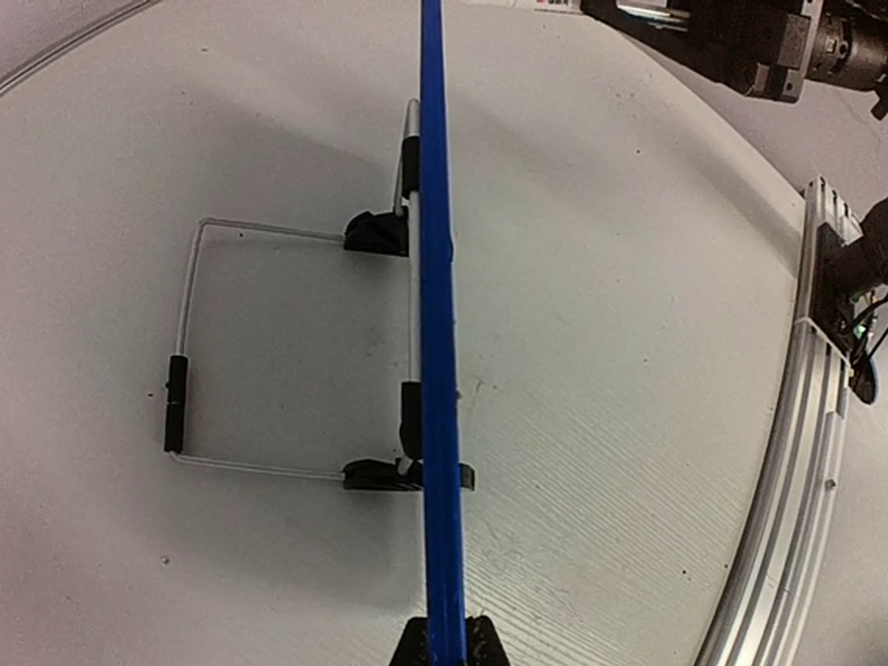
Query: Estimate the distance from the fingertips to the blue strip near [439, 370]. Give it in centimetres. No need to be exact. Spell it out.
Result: five centimetres
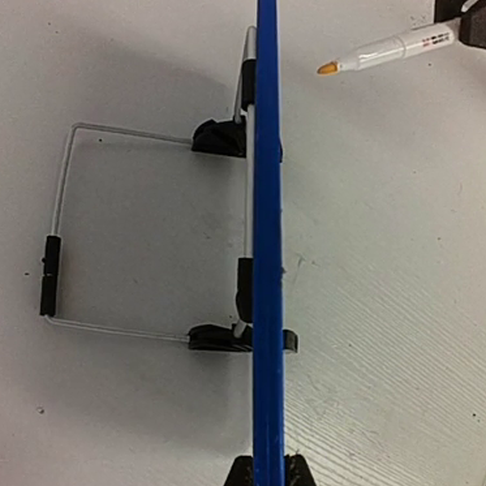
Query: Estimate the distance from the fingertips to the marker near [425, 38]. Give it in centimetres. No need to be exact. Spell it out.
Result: sixteen centimetres
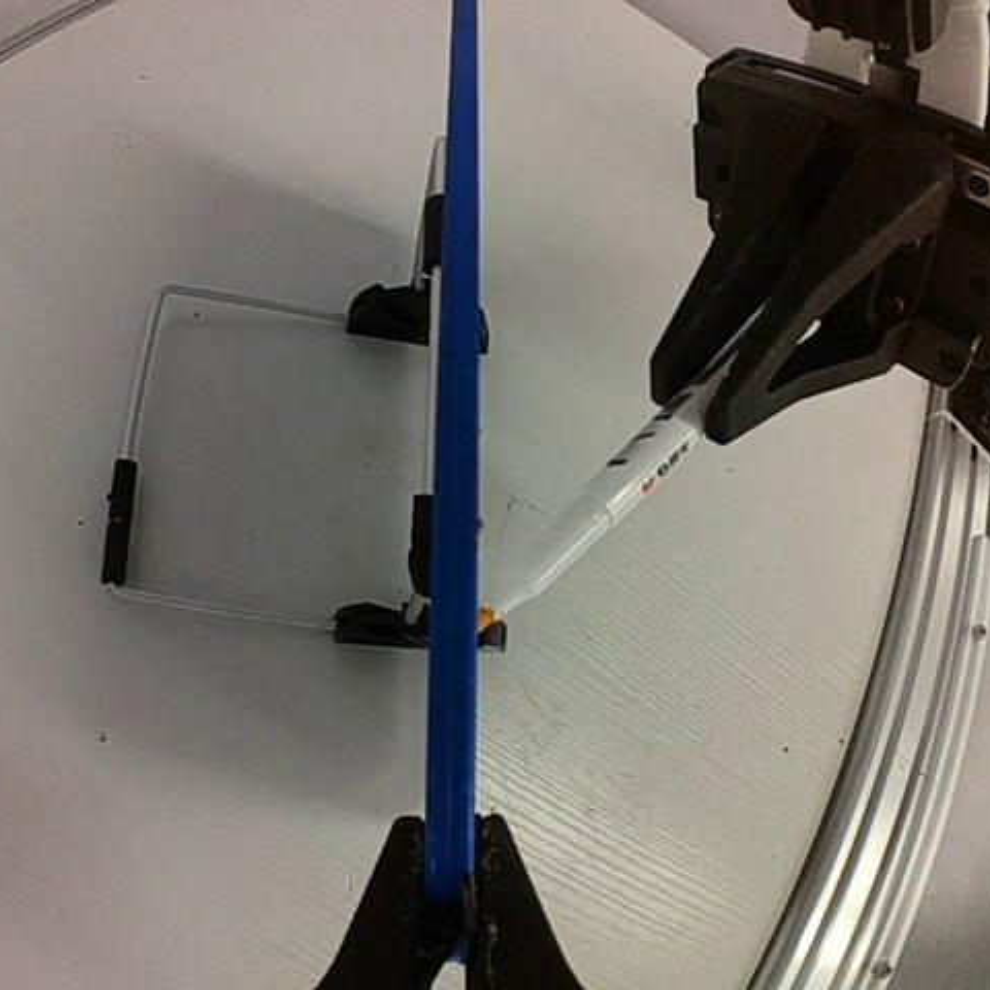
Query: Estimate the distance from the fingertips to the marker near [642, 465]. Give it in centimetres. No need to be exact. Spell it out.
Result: eight centimetres
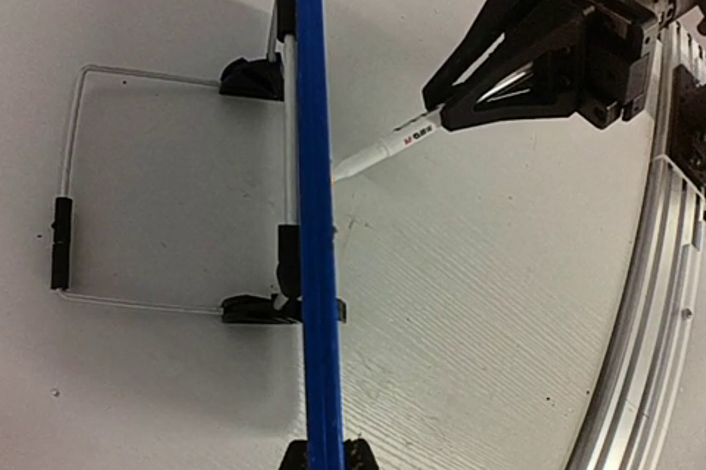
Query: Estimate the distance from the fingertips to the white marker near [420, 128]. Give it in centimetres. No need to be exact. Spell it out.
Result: seventeen centimetres
